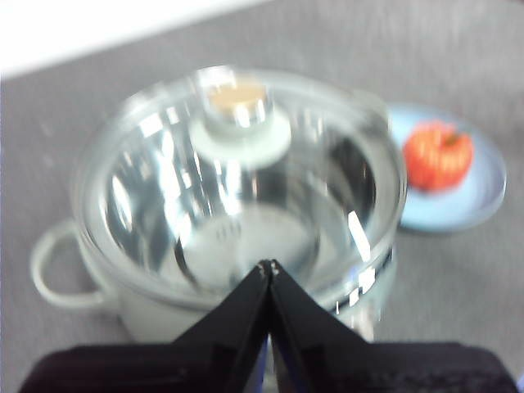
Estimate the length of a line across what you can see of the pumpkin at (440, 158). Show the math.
Actual span ≈ 8.7 cm
Edges: (432, 121), (447, 190)
Span in the image = √((447 - 432)² + (190 - 121)²) = 71 px
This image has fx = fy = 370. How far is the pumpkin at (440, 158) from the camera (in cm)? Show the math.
Distance = focal length × actual span / span in the image = 370 × 8.7 / 71 = 45.3 cm
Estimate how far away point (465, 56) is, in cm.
64.8
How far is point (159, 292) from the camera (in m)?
0.209
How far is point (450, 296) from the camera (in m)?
0.356
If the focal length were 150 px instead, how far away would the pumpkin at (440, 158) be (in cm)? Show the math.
Distance = focal length × actual span / span in the image = 150 × 8.7 / 71 = 18.4 cm
